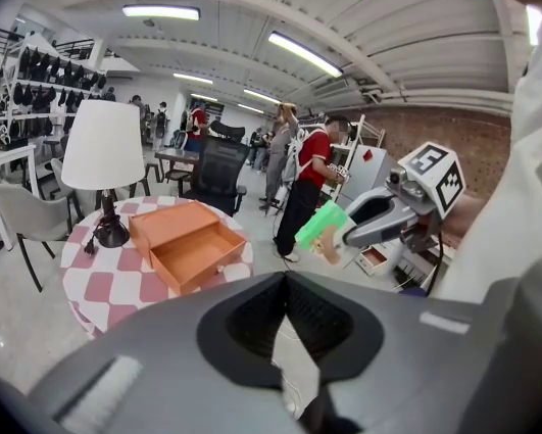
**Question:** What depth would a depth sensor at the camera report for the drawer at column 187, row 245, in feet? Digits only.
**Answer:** 1.4

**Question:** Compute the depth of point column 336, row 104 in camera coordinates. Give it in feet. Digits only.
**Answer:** 9.6

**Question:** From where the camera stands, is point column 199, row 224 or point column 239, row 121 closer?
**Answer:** point column 199, row 224

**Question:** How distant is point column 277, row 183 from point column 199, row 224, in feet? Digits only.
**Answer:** 6.9

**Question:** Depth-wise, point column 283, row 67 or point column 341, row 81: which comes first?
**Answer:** point column 341, row 81

